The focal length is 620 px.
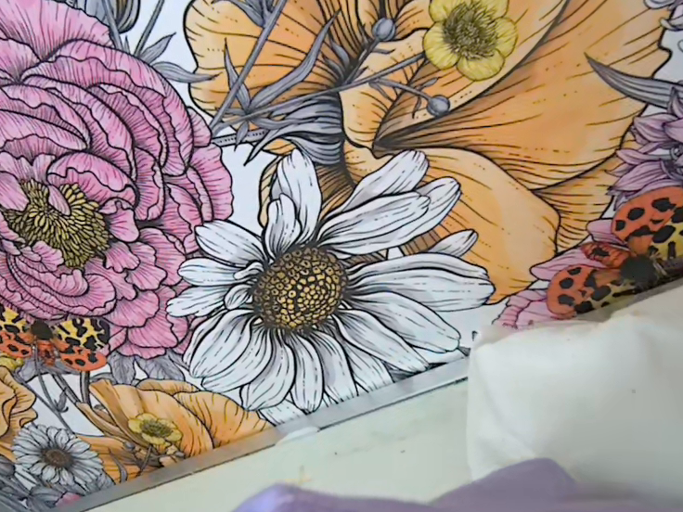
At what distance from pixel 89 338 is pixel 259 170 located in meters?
0.282

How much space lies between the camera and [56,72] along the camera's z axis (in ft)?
1.508

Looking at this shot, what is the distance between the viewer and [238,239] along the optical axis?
21.26 inches

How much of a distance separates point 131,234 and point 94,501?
1.405 ft

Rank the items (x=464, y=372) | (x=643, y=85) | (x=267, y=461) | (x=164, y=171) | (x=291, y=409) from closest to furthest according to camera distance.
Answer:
1. (x=643, y=85)
2. (x=164, y=171)
3. (x=464, y=372)
4. (x=267, y=461)
5. (x=291, y=409)

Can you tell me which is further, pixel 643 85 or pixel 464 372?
pixel 464 372

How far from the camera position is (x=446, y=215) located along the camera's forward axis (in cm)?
50.9

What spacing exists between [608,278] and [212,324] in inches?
14.01

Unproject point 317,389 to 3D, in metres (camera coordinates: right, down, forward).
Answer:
(-0.028, 0.131, 0.648)

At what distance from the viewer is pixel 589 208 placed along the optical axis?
0.499m

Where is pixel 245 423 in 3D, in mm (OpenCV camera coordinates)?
(-112, 178, 694)

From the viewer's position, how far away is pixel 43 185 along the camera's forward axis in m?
0.523

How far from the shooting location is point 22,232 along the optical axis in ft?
1.820

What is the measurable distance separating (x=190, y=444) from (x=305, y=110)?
440 millimetres

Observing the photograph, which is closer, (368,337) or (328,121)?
(328,121)

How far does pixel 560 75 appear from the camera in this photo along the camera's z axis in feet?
1.437

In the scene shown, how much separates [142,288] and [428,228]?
27.4 centimetres

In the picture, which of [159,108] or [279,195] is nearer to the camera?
[159,108]

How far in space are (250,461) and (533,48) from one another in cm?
45.4

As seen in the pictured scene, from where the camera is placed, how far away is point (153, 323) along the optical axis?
61.1cm

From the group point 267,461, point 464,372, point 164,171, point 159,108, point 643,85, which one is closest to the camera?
point 643,85

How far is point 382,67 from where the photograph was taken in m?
0.441

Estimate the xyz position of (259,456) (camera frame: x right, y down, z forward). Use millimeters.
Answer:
(-89, 198, 643)
